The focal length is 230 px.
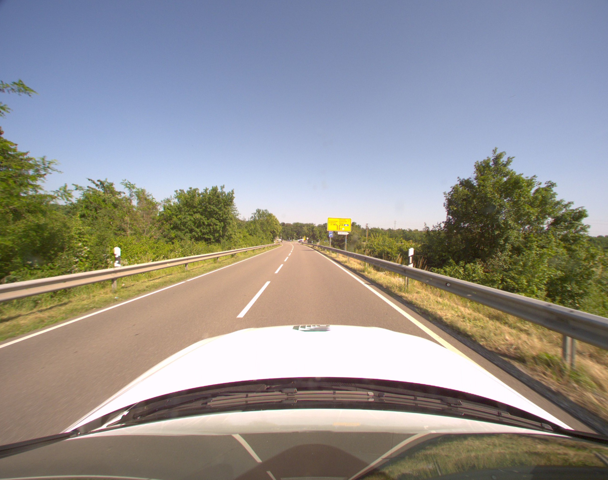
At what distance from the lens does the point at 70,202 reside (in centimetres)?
624

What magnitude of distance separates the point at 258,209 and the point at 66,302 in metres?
53.0

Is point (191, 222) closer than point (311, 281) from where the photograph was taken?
No

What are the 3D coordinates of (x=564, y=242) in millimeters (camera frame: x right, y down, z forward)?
(8714, 131, 7725)

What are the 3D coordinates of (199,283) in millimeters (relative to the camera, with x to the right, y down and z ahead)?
(-3989, 1603, 8343)

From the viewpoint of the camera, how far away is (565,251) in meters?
8.14

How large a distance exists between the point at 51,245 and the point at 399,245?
61.5 ft

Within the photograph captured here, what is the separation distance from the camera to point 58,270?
22.4ft

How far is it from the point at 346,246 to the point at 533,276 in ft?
96.2

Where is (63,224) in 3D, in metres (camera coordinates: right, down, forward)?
(-7.49, -0.44, 6.95)

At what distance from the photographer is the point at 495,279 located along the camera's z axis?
8013 millimetres

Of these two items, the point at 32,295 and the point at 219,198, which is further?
the point at 219,198

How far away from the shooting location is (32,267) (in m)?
6.42

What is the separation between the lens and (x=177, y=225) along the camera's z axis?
21309mm

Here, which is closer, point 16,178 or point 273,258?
point 16,178

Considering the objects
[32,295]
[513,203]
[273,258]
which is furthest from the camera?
[273,258]

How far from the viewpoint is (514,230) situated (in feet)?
32.8

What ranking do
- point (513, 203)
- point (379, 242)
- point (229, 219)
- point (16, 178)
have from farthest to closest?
1. point (229, 219)
2. point (379, 242)
3. point (513, 203)
4. point (16, 178)

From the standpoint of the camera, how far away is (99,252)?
8410mm

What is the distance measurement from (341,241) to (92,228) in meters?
35.1

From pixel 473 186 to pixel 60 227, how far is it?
16.8 m

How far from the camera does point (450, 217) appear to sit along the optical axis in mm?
11263

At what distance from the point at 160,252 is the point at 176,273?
2.16 m
